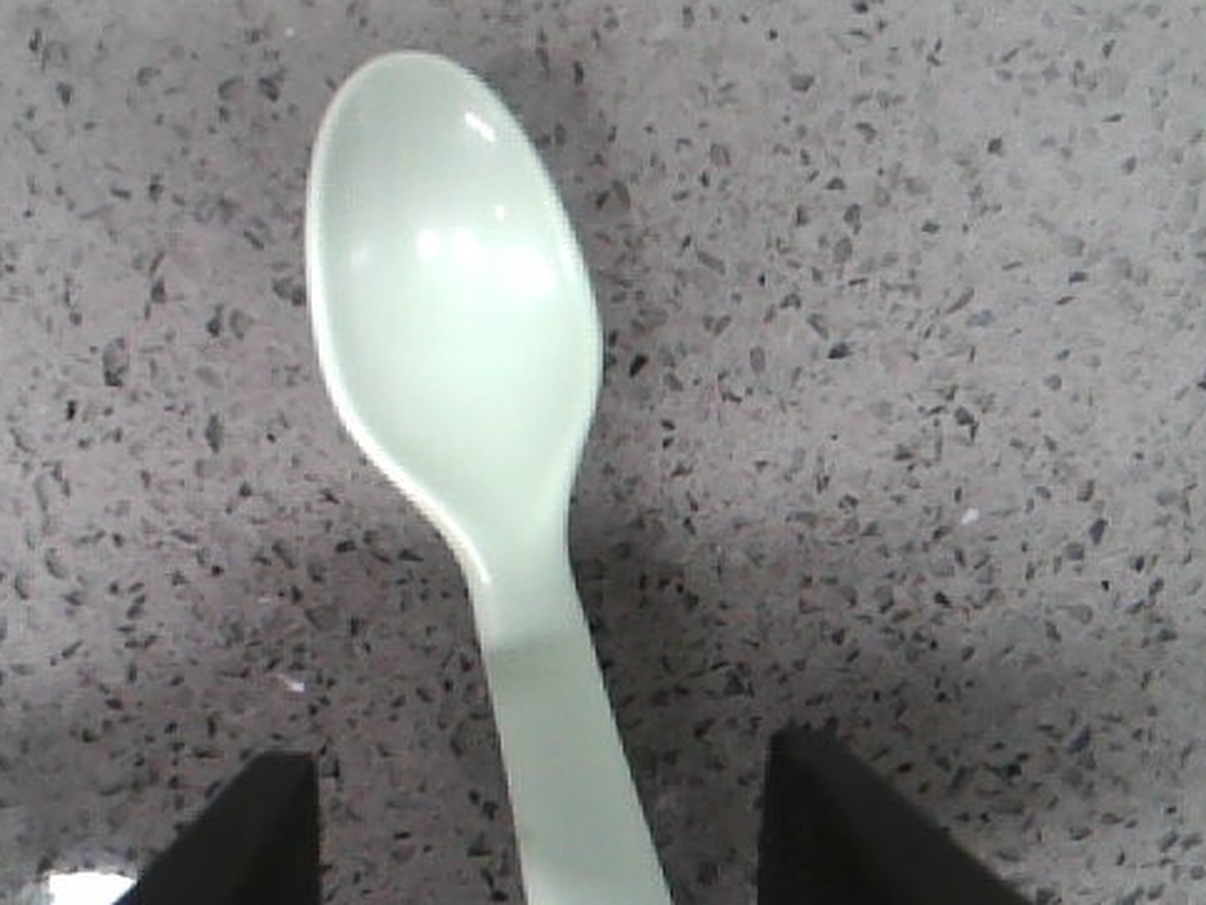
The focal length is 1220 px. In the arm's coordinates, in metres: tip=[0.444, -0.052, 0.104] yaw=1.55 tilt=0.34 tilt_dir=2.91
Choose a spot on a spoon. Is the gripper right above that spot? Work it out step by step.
Spoon: pixel (449, 285)
Spot straight below the gripper: (523, 760)
Error right in the image ≈ -0.009 m
Error up in the image ≈ 0.055 m
Image right, in the arm's axes = (cos(yaw), sin(yaw)) = (cos(1.55), sin(1.55)) = (0.021, 1.000)
Image up, in the arm's axes = (-sin(yaw), cos(yaw)) = (-1.000, 0.021)
Move = error right * image right + error up * image up = -0.009 * (0.021, 1.000) + 0.055 * (-1.000, 0.021) = (-0.055, -0.008) m
New position = tip + move = (0.444, -0.052) + (-0.055, -0.008) = (0.389, -0.060) m
Distance to move = sqrt((-0.055)^2 + (-0.008)^2) = 0.056 m
Lined up (within 0.02 m)? 0.056 >= 0.02, so no
